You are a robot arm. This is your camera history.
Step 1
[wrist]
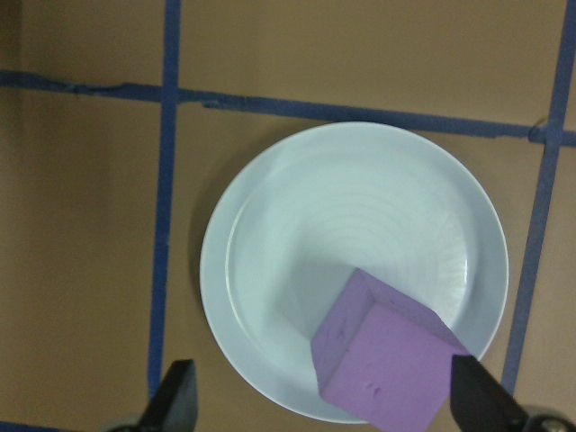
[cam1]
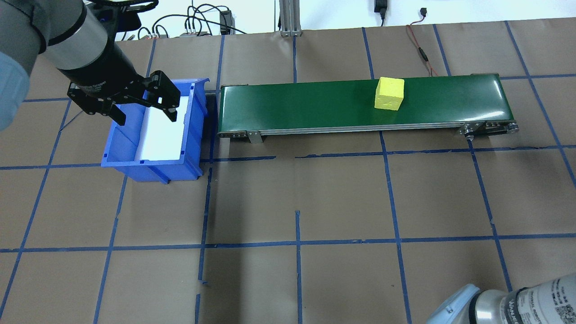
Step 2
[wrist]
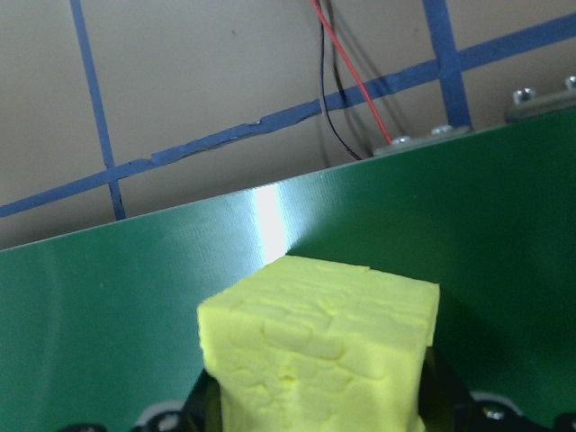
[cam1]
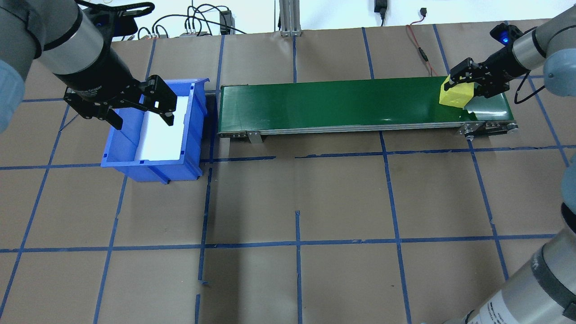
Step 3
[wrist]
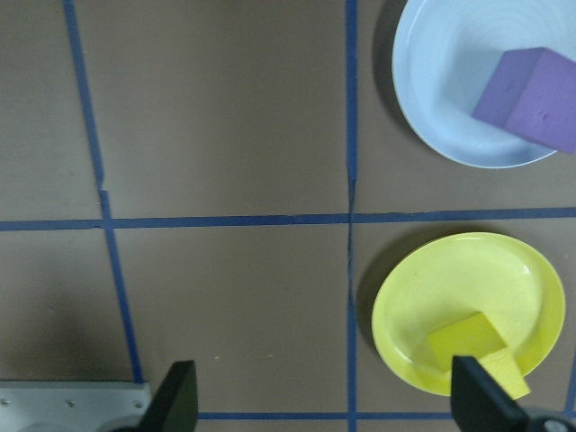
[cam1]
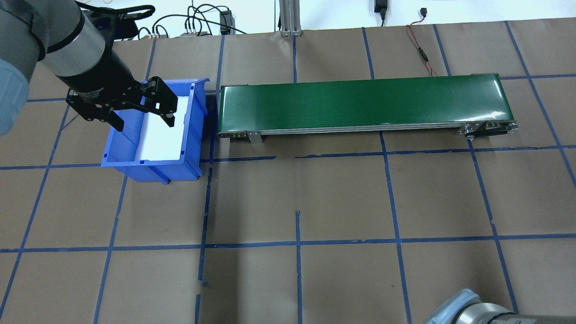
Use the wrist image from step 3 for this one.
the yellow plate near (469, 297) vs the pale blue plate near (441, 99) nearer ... The pale blue plate
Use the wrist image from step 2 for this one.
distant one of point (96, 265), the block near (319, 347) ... Point (96, 265)
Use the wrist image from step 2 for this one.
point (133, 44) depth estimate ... 28cm
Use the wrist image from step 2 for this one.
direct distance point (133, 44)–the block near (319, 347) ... 25cm
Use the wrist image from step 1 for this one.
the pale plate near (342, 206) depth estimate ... 26cm
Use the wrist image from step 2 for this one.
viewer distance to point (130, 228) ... 21cm
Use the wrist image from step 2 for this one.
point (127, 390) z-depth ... 22cm
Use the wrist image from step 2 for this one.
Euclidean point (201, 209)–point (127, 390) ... 11cm
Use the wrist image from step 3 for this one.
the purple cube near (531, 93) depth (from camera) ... 30cm
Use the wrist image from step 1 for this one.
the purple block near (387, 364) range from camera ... 21cm
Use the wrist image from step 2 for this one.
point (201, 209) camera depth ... 19cm
